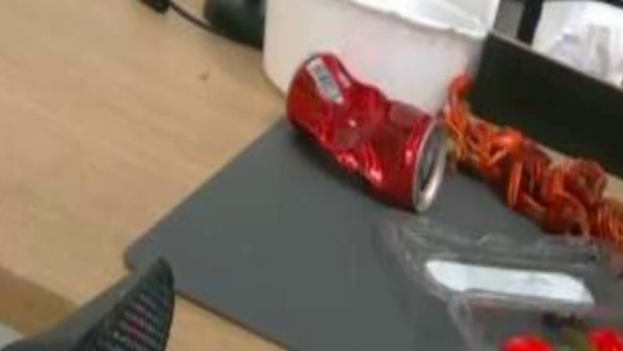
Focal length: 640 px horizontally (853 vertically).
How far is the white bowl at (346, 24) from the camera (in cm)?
57.0
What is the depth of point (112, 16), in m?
0.604
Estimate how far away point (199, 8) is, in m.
0.742
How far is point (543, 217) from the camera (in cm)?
53.0
